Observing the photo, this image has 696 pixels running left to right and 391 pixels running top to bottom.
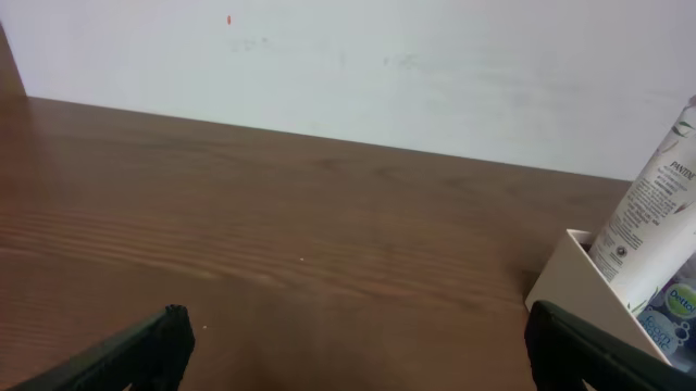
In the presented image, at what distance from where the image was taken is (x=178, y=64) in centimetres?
56.6

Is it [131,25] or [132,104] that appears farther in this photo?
[132,104]

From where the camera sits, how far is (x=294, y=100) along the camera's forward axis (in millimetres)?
588

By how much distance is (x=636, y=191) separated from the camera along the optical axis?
0.244 m

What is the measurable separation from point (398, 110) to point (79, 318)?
1.618 feet

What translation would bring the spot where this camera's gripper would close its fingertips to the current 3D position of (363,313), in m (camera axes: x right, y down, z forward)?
(0.012, 0.069, 0.214)

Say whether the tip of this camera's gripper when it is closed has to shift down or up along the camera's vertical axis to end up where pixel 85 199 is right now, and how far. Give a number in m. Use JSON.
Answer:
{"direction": "up", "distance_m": 0.031}

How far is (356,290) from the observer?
330mm

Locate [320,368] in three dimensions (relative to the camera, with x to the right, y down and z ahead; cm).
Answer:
(-2.2, 12.7, 25.9)

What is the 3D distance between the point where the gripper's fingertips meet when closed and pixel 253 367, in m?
0.194

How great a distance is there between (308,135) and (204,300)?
380 millimetres

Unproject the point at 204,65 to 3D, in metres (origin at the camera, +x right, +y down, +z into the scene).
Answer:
(-0.234, -0.211, 0.565)

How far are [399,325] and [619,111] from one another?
1.794 ft

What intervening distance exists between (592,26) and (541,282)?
16.68 inches

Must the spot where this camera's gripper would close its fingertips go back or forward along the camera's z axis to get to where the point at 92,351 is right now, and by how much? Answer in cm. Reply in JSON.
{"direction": "back", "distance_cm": 2.9}

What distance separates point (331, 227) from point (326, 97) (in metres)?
0.268

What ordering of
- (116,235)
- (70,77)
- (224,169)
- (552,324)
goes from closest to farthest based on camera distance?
1. (552,324)
2. (116,235)
3. (224,169)
4. (70,77)

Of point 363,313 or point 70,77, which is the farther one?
point 70,77

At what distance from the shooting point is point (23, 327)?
25.6cm

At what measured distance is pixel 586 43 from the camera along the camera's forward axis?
525 mm

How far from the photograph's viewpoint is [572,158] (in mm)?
624

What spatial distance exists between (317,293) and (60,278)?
0.715ft

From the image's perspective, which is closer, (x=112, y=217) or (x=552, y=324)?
(x=552, y=324)

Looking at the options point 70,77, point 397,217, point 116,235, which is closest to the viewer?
point 116,235

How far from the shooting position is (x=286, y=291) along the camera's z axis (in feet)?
1.042

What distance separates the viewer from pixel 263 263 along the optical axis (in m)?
0.343

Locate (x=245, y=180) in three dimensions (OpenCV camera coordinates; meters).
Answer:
(-0.139, -0.021, 0.467)
